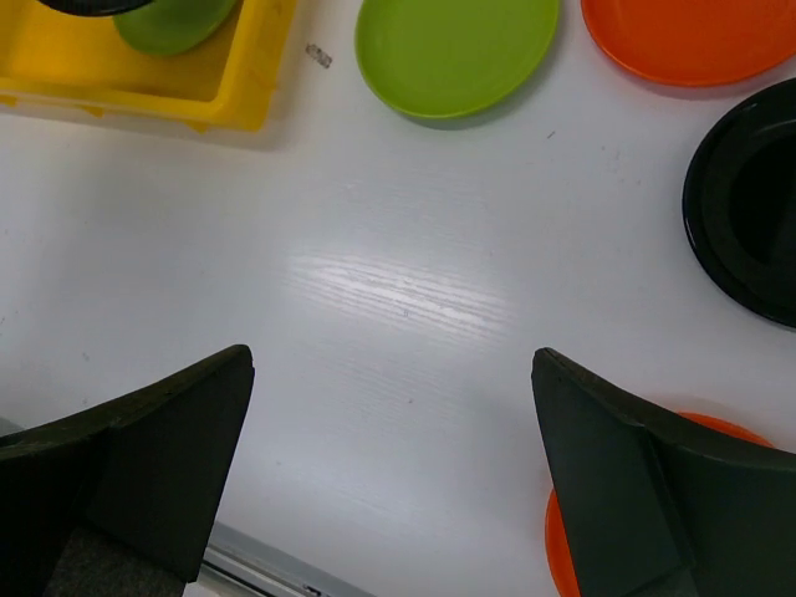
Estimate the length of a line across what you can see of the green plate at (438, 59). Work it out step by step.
Actual span ≈ 13.8 cm
Edge pixels: (358, 59), (541, 59)
Apparent span = 541 - 358 = 183 px
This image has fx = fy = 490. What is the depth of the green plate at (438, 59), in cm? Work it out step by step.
Distance = focal length × actual span / apparent span = 490 × 13.8 / 183 = 37.0 cm
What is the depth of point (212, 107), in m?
0.352
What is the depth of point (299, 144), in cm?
39.7
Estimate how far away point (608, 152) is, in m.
0.324
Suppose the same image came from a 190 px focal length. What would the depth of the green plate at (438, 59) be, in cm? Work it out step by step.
Distance = focal length × actual span / apparent span = 190 × 13.8 / 183 = 14.3 cm
